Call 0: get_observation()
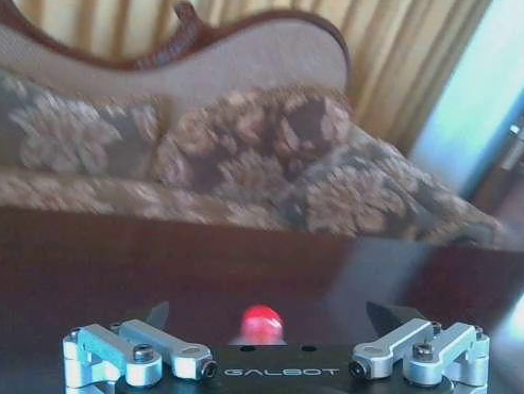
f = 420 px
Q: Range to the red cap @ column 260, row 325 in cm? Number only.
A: 36
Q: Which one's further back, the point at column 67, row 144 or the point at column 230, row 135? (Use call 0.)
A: point at column 230, row 135
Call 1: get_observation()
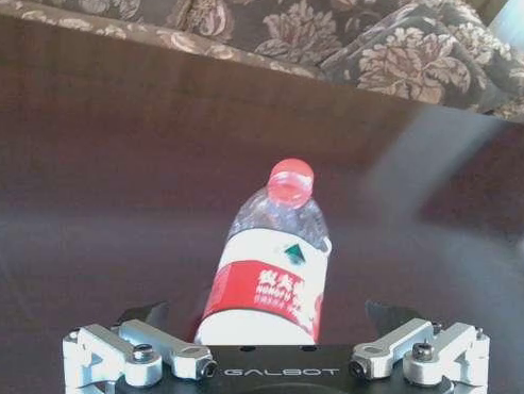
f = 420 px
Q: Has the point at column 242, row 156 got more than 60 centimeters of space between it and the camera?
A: no
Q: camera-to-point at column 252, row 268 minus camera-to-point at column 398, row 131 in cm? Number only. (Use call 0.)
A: -242
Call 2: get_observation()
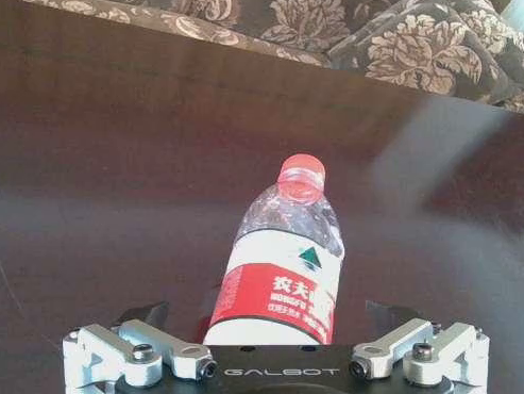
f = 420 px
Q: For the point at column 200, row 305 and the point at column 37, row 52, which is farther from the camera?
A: point at column 37, row 52
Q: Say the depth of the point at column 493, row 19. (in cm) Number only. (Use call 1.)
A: 216
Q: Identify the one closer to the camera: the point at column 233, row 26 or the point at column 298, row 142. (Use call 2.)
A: point at column 298, row 142
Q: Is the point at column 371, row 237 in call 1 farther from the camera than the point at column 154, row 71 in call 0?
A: no
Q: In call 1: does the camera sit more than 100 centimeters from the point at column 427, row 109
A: no
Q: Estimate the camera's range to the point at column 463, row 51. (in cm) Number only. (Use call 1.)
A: 116
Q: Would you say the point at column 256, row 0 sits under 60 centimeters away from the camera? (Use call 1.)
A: no
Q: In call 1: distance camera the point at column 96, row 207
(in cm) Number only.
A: 28
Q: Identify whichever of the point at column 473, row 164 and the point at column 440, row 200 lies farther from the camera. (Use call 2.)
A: point at column 473, row 164
